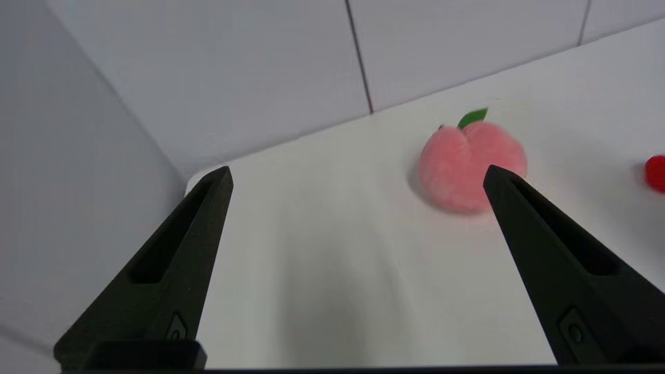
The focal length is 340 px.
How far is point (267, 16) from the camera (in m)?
0.50
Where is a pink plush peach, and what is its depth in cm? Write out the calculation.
Location: (460, 151)
Edge pixels: (431, 198), (504, 131)
Span in the image = sqrt((504 - 431)^2 + (198 - 131)^2) = 99 px
True span: about 11.0 cm
Distance from the camera = focal length * true span / span in the image = 340 * 11.0 / 99 = 37.8 cm
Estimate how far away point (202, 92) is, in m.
0.57
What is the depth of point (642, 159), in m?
0.40
